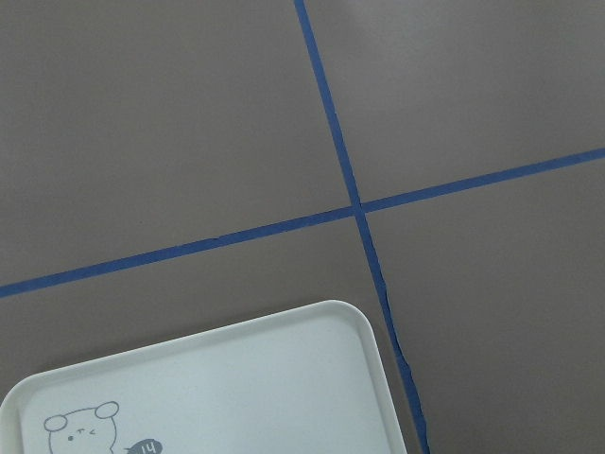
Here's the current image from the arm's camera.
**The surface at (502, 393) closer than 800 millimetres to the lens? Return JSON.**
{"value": true}

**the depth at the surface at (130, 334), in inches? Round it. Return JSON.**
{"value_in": 15}

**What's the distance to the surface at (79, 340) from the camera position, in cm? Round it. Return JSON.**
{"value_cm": 37}

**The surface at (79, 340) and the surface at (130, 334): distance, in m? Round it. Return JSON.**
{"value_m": 0.04}

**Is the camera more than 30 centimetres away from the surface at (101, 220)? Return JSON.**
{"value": true}

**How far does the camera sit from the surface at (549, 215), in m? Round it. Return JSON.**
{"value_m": 0.42}

